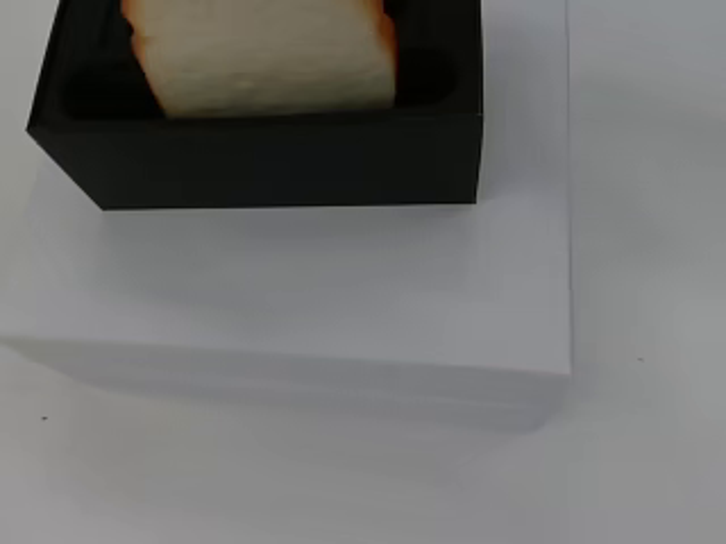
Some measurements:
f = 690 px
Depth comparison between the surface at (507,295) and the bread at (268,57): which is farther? surface at (507,295)
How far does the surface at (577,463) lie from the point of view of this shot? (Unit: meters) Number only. 0.390
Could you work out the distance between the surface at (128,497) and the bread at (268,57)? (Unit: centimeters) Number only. 27.5
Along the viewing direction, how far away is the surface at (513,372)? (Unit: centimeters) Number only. 31.3
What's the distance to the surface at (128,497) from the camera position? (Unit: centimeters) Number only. 40.8
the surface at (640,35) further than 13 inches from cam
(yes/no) yes
